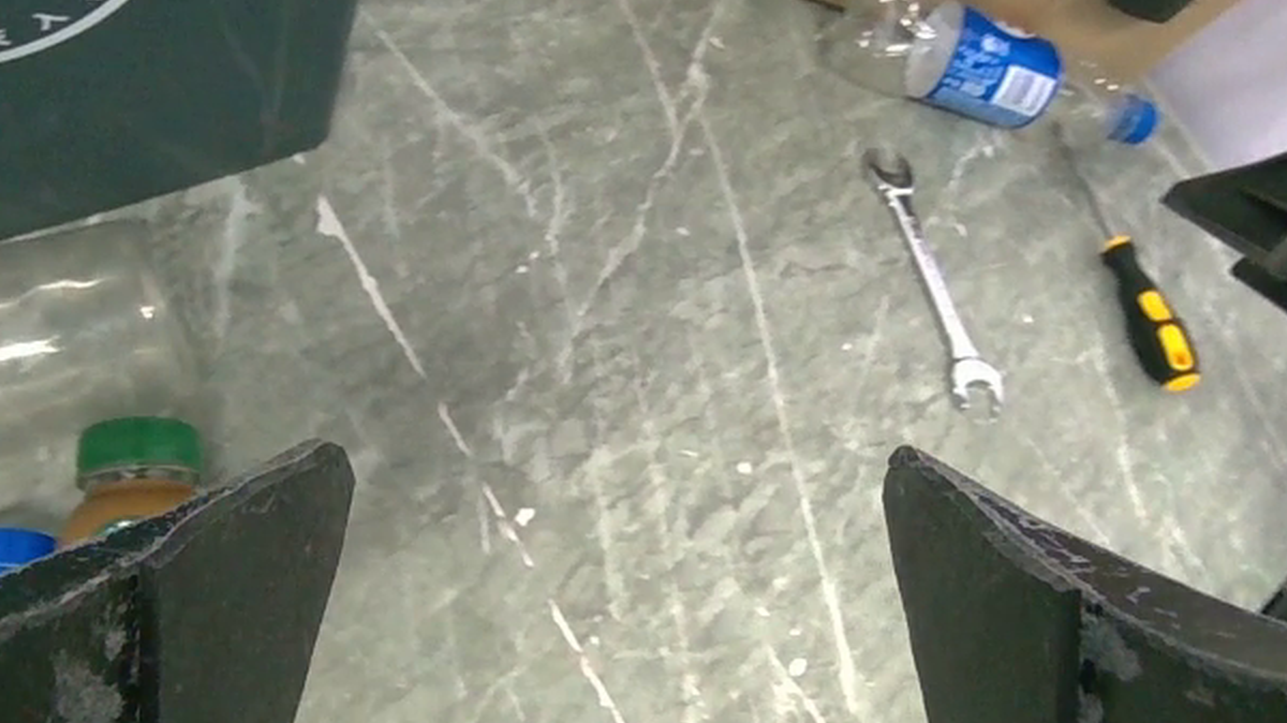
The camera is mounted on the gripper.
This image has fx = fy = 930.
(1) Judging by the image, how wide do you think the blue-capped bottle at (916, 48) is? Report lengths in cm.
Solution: 5.7 cm
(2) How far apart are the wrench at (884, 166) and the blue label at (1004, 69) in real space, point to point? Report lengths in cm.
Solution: 9.5 cm
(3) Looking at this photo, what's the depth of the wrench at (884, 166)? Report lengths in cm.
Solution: 56.4 cm
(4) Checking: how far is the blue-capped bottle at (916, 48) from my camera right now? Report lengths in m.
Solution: 0.557 m
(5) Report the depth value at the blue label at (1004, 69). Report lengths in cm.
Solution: 56.3 cm
